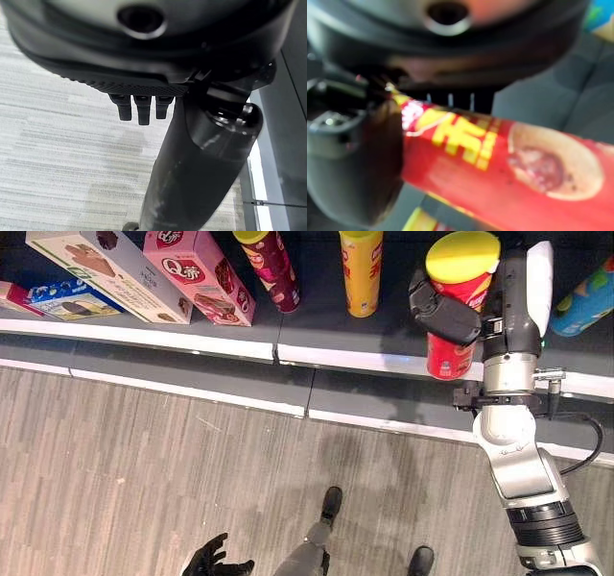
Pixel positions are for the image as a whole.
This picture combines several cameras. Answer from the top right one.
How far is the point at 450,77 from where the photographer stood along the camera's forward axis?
0.198 feet

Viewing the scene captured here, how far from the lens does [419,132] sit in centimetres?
8.2

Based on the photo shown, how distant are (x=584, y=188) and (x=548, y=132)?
28 millimetres

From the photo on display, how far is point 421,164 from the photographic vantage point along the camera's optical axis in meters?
0.080

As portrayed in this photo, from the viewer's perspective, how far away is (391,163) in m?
0.075

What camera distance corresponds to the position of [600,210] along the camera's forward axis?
0.061 m

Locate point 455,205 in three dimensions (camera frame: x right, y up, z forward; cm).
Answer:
(-0.3, -4.7, 8.0)

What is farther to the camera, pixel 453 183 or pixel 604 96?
pixel 604 96

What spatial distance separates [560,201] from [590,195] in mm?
13

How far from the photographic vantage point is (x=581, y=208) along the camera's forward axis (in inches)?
2.48

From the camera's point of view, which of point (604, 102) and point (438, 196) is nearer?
point (438, 196)

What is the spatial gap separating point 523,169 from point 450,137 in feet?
0.132

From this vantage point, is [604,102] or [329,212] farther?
[604,102]

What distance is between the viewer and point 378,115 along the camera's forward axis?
0.060 m

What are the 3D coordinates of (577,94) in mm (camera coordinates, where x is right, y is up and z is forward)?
(241, 53, 297)

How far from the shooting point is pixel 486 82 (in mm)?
66

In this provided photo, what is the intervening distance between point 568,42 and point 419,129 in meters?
0.078

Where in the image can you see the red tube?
(508,164)
